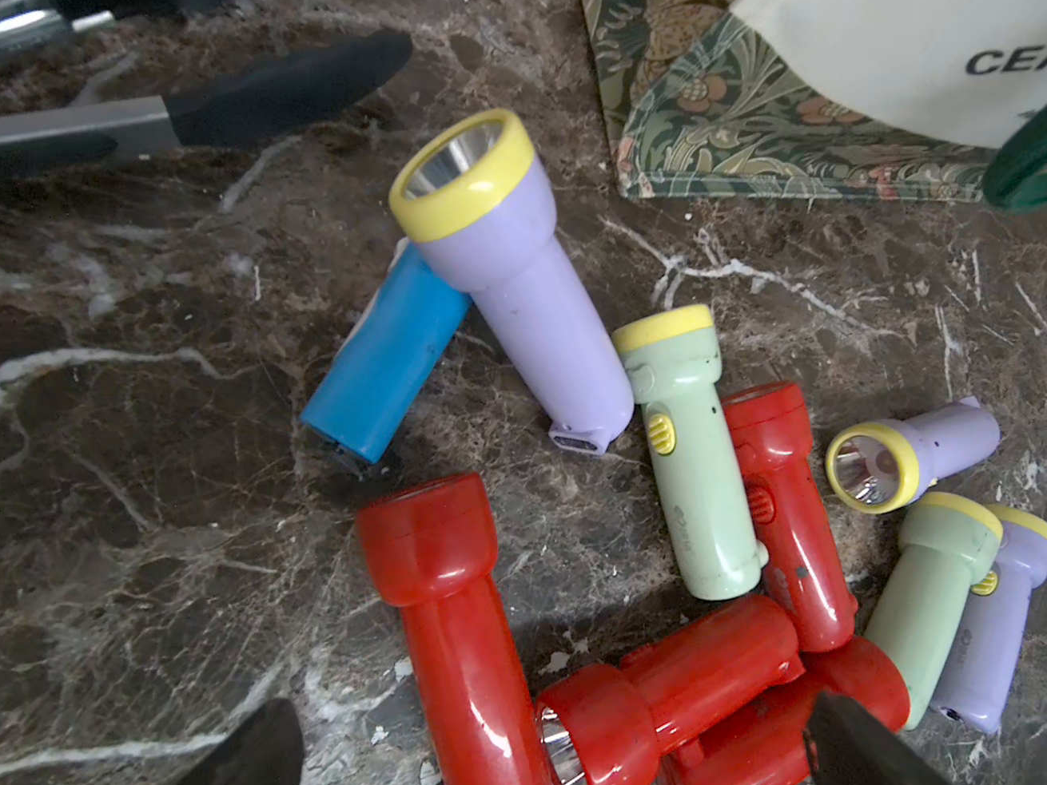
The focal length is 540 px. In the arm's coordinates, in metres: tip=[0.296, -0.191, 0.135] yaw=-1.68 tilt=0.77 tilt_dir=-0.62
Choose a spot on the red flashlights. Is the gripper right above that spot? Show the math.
Red flashlights: at (459, 633)
Where the gripper would land: (435, 637)
Gap right in the picture ~ 0.007 m
Gap up in the picture ~ 0.002 m
Picture right, in the arm's axes = (cos(yaw), sin(yaw)) = (cos(-1.68), sin(-1.68)) = (-0.109, -0.994)
Picture up, in the arm's axes = (-sin(yaw), cos(yaw)) = (0.994, -0.109)
Move = gap right * picture right + gap up * picture up = 0.007 * (-0.109, -0.994) + 0.002 * (0.994, -0.109) = (0.001, -0.007) m
Goal = tip + move = (0.296, -0.191) + (0.001, -0.007) = (0.297, -0.198) m
Length of the move = sqrt(0.001**2 + (-0.007)**2) = 0.007 m
Lined up (within 0.02 m)? 0.007 < 0.02, so yes
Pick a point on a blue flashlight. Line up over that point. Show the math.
Blue flashlight: at (388, 362)
Where the gripper would land: (435, 637)
Gap right in the picture ~ -0.020 m
Gap up in the picture ~ 0.085 m
Picture right, in the arm's axes = (cos(yaw), sin(yaw)) = (cos(-1.68), sin(-1.68)) = (-0.109, -0.994)
Picture up, in the arm's axes = (-sin(yaw), cos(yaw)) = (0.994, -0.109)
Move = gap right * picture right + gap up * picture up = -0.020 * (-0.109, -0.994) + 0.085 * (0.994, -0.109) = (0.087, 0.011) m
Goal = tip + move = (0.296, -0.191) + (0.087, 0.011) = (0.383, -0.180) m
Length of the move = sqrt(0.087**2 + 0.011**2) = 0.088 m
Lined up before the move (within 0.02 m)? 0.088 >= 0.02, so no
